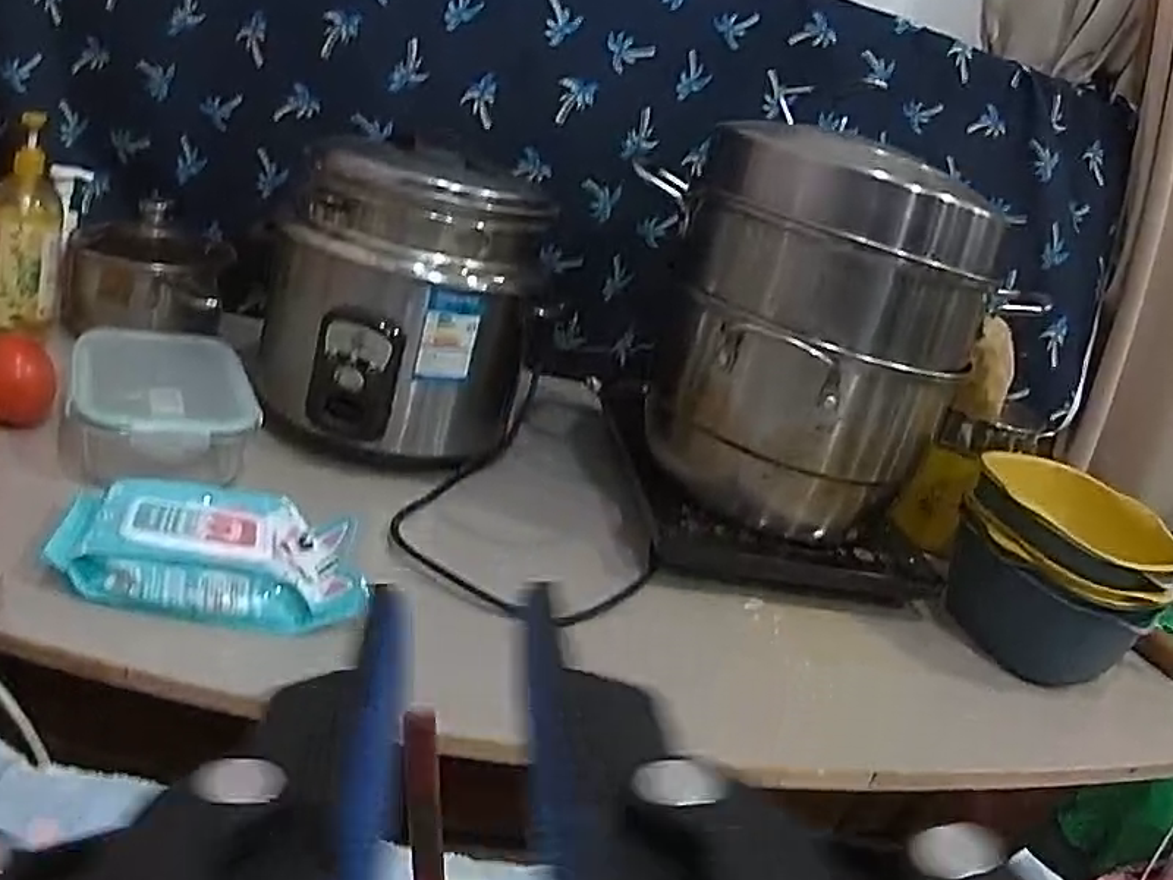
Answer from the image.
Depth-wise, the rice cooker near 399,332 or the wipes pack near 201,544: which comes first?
wipes pack
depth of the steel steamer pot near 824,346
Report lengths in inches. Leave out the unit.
25.2
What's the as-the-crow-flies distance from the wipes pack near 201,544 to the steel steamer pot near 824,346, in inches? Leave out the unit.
18.3
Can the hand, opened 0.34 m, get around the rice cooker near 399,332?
Yep
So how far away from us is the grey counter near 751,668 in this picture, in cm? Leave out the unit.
60.3
